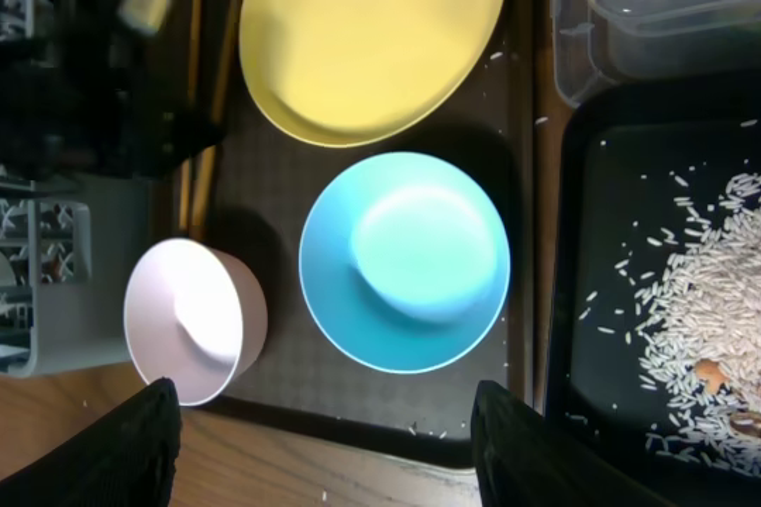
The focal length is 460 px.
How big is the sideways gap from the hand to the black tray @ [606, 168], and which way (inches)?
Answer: Right 5.9in
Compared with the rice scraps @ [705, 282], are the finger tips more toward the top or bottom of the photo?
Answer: Bottom
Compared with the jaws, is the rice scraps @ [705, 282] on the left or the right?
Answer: Right
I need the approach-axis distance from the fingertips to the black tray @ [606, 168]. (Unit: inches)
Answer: About 6.5in
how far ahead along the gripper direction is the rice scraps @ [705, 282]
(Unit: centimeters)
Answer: About 12.1cm
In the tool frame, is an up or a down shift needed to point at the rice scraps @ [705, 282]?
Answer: Down
